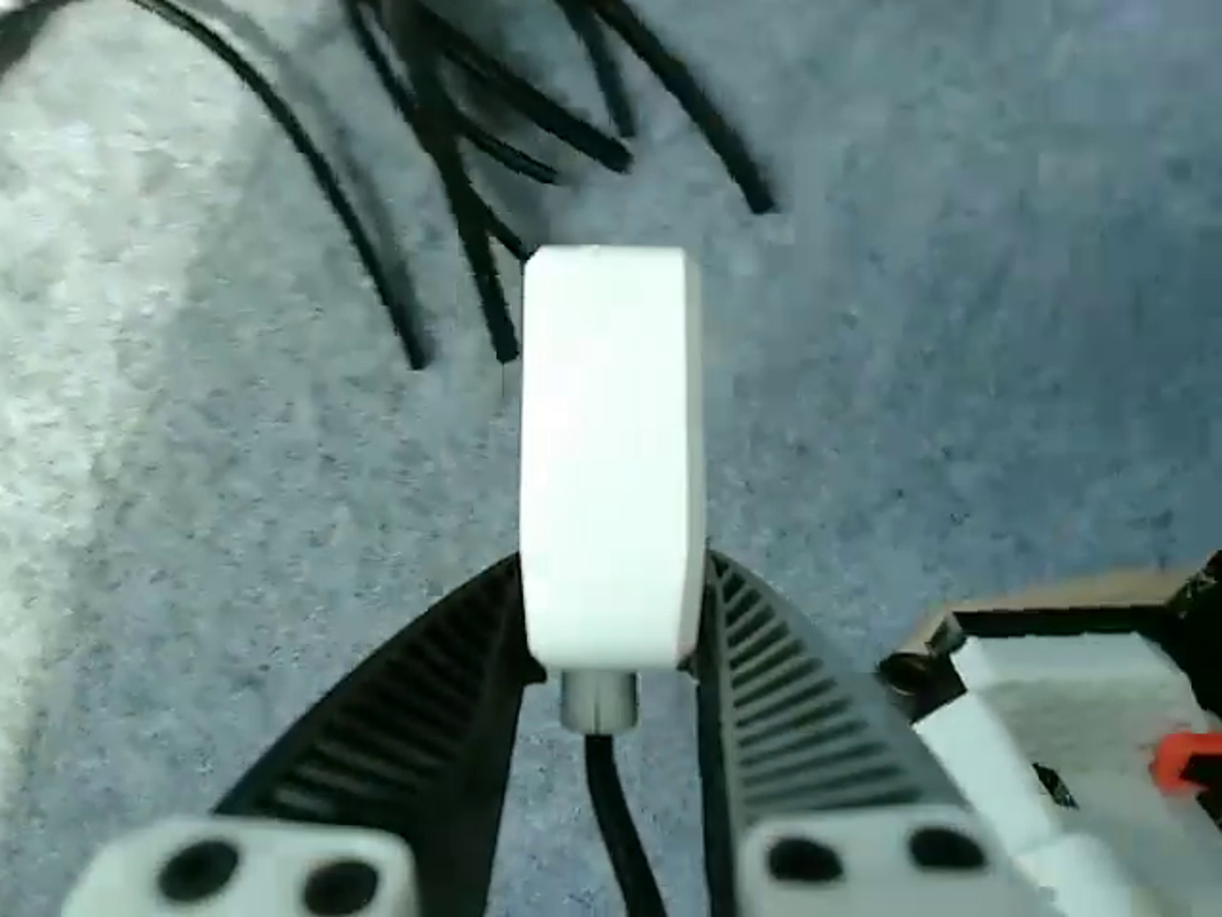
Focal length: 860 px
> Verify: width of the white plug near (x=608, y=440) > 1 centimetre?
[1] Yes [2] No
1
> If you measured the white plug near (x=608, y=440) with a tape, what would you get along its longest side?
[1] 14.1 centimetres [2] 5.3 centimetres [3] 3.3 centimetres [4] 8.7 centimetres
2
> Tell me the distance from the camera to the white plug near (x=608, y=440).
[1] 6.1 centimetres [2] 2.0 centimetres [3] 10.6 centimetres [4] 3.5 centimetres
3
